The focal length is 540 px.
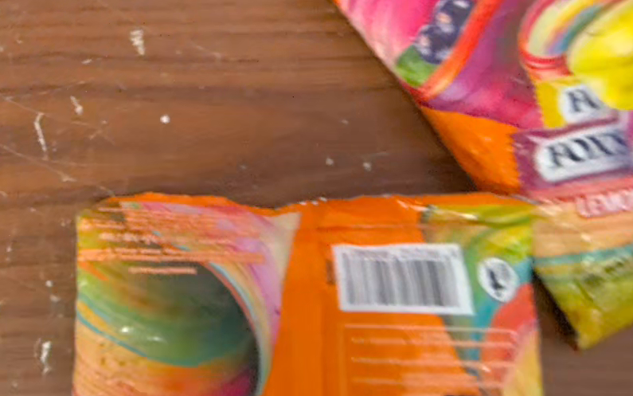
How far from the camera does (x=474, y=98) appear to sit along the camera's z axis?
187 millimetres

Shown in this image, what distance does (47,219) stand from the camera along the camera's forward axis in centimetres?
17.1

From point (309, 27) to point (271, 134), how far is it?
0.136ft

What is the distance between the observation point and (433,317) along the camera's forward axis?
0.540ft

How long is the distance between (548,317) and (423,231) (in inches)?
2.02

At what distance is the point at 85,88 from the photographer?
0.591 ft

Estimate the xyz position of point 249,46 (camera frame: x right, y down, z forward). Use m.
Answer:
(-0.025, -0.052, 0.195)

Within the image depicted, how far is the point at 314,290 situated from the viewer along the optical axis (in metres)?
0.16

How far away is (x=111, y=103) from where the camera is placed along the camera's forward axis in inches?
7.14

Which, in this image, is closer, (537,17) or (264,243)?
(264,243)

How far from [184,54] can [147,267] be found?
0.250ft

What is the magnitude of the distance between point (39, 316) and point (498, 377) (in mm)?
135

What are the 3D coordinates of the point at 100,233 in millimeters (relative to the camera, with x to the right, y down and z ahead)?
(-68, 11, 161)

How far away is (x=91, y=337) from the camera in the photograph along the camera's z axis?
153 millimetres

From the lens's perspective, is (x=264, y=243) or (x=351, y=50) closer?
(x=264, y=243)

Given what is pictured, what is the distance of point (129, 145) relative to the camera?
18.0cm

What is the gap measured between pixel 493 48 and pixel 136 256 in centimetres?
12.9

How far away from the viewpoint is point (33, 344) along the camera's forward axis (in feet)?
0.54

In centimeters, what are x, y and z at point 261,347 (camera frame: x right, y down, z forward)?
(-1.7, 3.8, 15.4)
